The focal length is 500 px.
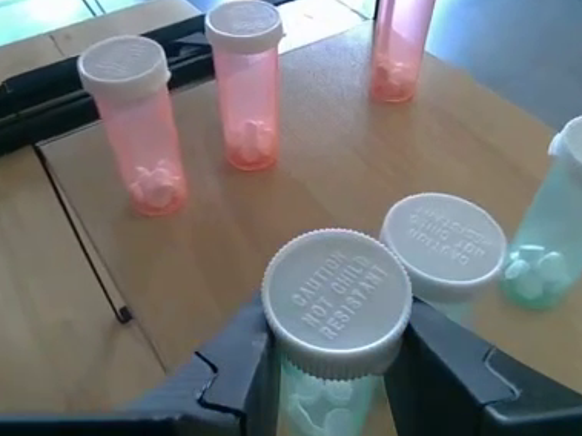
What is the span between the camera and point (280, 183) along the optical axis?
0.204m

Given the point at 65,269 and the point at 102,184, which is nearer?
the point at 102,184

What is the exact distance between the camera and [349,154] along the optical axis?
21.6 centimetres

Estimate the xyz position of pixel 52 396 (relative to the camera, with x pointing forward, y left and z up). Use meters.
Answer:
(0.291, 0.141, -0.106)

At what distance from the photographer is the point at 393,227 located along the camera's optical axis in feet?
0.383

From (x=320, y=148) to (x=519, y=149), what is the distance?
88mm

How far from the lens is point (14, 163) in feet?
1.380

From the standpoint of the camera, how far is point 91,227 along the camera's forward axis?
0.186 meters

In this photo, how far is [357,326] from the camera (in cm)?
8.5

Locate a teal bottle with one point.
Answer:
[333, 329]

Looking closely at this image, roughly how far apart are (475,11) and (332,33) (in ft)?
7.855

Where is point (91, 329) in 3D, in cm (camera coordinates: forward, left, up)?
(32.0, 13.0, -7.2)

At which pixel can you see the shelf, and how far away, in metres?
[244, 254], 0.180 metres

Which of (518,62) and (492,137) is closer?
(492,137)

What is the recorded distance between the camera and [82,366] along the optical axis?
0.304 m

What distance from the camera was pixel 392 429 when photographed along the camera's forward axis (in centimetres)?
14.0

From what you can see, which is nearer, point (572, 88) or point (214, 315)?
point (214, 315)

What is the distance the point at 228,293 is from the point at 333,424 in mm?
64

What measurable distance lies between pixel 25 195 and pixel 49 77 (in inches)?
5.47
